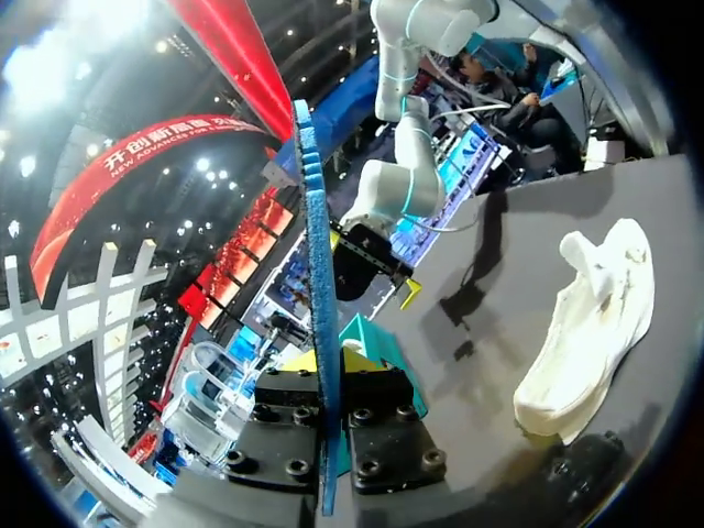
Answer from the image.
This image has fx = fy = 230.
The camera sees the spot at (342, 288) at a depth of 33.5 centimetres.
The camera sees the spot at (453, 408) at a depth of 30.2 centimetres.
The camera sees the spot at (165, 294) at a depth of 559.2 centimetres.
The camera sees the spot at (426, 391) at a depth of 39.7 centimetres.
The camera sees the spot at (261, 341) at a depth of 622.9 centimetres.
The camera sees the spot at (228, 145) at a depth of 439.0 centimetres.
